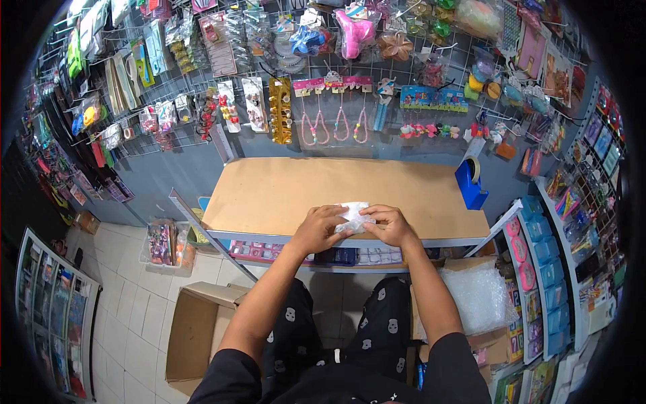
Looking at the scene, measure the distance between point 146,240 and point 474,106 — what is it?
6.682 ft

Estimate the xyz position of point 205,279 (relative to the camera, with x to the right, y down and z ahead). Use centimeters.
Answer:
(-72.2, 48.0, 115.5)

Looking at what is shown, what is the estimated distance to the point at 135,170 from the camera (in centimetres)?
85.8

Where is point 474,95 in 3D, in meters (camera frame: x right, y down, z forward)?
(0.467, -0.324, 0.413)

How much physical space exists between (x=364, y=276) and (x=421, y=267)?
0.731m

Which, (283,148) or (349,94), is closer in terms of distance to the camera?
(349,94)

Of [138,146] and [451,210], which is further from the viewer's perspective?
[138,146]

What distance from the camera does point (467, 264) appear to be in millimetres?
593

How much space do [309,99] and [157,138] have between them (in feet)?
2.119

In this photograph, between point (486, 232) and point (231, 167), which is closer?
point (486, 232)

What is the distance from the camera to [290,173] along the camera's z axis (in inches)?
25.50

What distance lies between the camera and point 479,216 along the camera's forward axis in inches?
19.89

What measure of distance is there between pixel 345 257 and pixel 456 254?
17.19 inches

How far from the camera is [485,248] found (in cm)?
97.9

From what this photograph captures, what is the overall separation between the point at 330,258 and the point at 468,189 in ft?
1.697

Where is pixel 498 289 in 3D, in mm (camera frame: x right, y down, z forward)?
(688, 315, 503)

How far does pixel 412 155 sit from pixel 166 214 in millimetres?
1536

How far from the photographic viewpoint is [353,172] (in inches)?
24.86

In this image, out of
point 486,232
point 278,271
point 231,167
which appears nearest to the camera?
point 278,271

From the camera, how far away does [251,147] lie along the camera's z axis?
0.724m

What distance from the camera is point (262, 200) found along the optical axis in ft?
1.893

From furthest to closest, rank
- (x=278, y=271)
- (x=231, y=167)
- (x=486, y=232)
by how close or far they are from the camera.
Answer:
(x=231, y=167) > (x=486, y=232) > (x=278, y=271)

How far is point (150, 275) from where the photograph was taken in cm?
114.4
